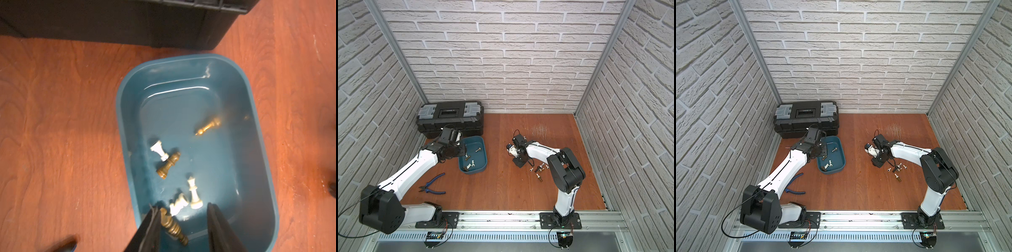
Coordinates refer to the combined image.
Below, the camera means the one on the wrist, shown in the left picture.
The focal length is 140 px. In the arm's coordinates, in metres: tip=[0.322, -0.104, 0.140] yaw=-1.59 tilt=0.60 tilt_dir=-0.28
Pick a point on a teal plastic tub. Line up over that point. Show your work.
Teal plastic tub: pixel (172, 69)
Spot straight below the gripper: (171, 172)
Offset right in the image ≈ -0.004 m
Offset up in the image ≈ 0.133 m
Image right, in the arm's axes = (cos(yaw), sin(yaw)) = (cos(-1.59), sin(-1.59)) = (-0.019, -1.000)
Image up, in the arm's axes = (-sin(yaw), cos(yaw)) = (1.000, -0.019)
Move = offset right × image right + offset up × image up = -0.004 × (-0.019, -1.000) + 0.133 × (1.000, -0.019) = (0.133, 0.001) m
Target = tip + move = (0.322, -0.104) + (0.133, 0.001) = (0.455, -0.103) m
Distance to move = √(0.133² + 0.001²) = 0.133 m
Already lined up (within 0.02 m)? 0.133 ≥ 0.02, so no
